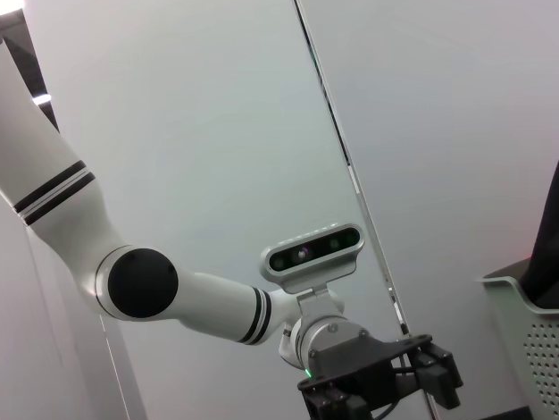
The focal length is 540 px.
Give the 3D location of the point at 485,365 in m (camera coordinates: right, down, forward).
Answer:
(0.264, 0.200, 0.697)

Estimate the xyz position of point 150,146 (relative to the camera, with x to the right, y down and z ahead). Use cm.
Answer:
(-17.8, -8.8, 75.0)

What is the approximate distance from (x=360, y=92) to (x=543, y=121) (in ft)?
0.802

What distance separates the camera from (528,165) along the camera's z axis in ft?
2.343

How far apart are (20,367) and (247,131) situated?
0.517 meters

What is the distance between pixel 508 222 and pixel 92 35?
2.026 feet

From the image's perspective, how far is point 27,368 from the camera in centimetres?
85.8

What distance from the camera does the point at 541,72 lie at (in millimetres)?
721

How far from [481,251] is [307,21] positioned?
38.2 centimetres

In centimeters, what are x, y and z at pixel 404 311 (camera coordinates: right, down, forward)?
(16.3, 13.3, 70.9)

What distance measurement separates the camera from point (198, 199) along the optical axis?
0.742 m

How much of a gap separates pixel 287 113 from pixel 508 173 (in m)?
0.302

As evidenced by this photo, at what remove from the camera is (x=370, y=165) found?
0.721 m

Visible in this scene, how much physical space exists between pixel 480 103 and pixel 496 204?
0.135 metres

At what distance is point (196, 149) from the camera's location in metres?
0.743

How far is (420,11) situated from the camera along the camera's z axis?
2.364ft

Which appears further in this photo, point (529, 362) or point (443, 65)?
point (443, 65)

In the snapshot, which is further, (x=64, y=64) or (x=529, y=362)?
(x=64, y=64)

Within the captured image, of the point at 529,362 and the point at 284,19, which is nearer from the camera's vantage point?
the point at 529,362

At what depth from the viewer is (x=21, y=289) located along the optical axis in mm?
871

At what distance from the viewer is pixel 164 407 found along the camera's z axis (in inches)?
28.59
